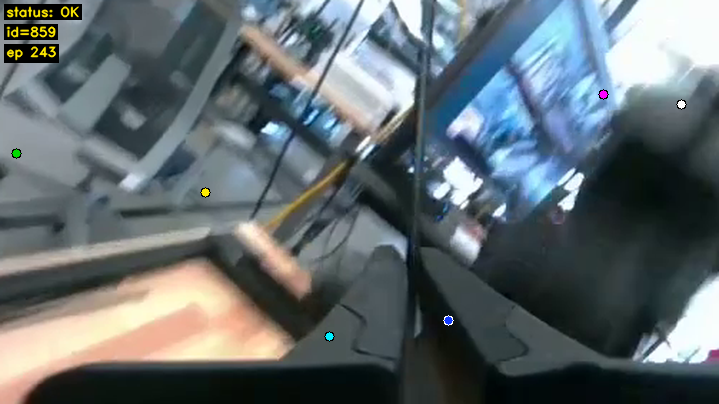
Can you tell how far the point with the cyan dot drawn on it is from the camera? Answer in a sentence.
The point with the cyan dot drawn on it is at a depth of 6.4 cm.
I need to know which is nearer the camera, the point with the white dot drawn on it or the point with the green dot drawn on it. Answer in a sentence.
Depth-wise, of the point with the white dot drawn on it and the point with the green dot drawn on it, the nearer is the point with the white dot drawn on it.
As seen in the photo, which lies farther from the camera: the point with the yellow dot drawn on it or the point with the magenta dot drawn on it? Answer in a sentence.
Of the point with the yellow dot drawn on it and the point with the magenta dot drawn on it, the one farther from the camera is the point with the yellow dot drawn on it.
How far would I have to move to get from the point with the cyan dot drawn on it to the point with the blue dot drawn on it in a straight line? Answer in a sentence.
The vector from the point with the cyan dot drawn on it to the point with the blue dot drawn on it has a length of 2.1 cm.
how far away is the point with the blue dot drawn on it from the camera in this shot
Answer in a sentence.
In this image, the depth of the point with the blue dot drawn on it is roughly 7.5 cm.
